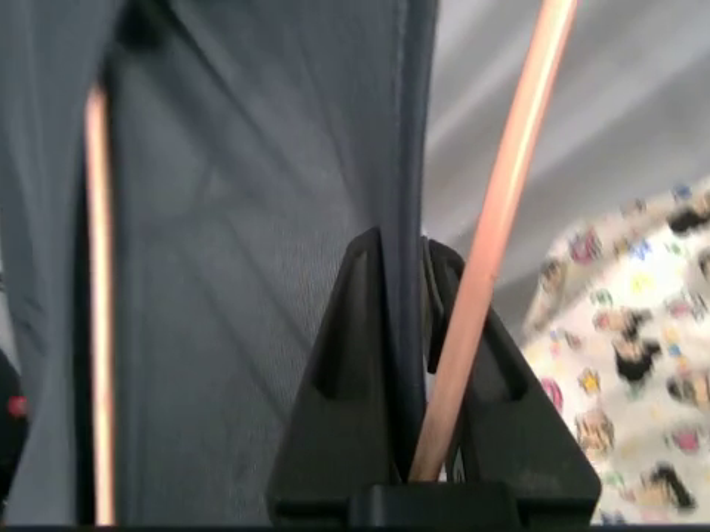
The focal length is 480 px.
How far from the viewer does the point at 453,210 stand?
144.6cm

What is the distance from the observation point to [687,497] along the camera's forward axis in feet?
1.372

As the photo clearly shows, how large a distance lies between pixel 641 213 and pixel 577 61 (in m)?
0.585

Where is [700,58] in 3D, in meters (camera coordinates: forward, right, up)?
(0.847, 0.625, 0.376)

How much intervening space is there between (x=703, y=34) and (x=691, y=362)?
696 millimetres

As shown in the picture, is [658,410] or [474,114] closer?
[658,410]

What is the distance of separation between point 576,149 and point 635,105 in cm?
15.1

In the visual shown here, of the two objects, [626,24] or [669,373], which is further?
[626,24]

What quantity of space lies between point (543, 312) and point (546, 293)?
3.2 centimetres

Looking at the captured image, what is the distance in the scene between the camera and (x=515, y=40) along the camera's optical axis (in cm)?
110.0

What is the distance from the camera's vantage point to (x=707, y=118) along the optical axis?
2.886ft

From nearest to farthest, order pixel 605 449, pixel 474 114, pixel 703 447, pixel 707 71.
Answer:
pixel 703 447 < pixel 605 449 < pixel 707 71 < pixel 474 114

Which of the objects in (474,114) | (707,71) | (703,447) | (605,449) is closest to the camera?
(703,447)

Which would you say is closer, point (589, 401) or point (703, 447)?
point (703, 447)

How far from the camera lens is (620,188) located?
1.051 meters

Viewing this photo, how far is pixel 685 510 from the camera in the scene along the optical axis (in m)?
0.416

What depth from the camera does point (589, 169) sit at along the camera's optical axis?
108.3cm

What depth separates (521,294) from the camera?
1.285 meters

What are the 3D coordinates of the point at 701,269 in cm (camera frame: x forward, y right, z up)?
(49.0, 36.2, -0.4)

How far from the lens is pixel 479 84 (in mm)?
1207

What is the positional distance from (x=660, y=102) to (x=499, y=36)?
39.6 centimetres

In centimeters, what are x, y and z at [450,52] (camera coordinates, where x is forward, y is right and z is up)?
(122.0, 24.4, 54.9)

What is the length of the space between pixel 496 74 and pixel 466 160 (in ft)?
0.808
